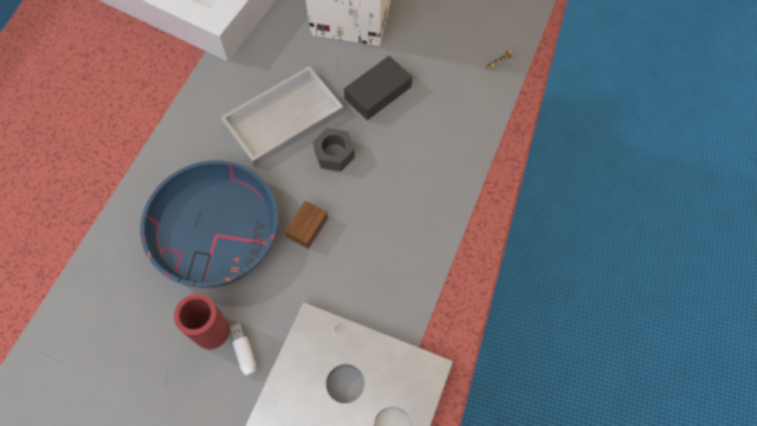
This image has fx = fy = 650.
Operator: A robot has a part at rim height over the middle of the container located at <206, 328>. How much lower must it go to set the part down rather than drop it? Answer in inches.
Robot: 1.8 in
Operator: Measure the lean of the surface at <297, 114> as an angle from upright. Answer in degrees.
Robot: 90 degrees
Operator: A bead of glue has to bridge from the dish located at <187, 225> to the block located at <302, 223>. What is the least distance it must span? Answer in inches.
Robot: 0.2 in
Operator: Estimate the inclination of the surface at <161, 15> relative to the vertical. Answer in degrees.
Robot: 1 degree
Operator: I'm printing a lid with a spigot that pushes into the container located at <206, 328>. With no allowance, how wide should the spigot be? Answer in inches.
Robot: 0.9 in
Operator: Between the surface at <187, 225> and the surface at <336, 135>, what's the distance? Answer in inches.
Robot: 5.8 in
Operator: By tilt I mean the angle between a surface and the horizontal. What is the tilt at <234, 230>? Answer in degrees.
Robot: 0 degrees
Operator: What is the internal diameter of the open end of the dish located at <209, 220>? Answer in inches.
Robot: 4.1 in
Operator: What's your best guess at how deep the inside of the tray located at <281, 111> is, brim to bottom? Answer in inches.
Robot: 0.3 in
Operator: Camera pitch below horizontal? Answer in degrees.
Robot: 66 degrees
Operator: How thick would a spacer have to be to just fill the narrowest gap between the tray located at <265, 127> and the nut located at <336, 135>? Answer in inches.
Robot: 0.5 in
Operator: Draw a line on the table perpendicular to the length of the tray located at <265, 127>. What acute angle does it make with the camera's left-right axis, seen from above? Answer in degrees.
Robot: 54 degrees
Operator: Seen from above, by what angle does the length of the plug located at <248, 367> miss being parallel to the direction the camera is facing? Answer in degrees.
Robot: 22 degrees
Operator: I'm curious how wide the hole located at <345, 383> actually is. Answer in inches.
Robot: 1.1 in
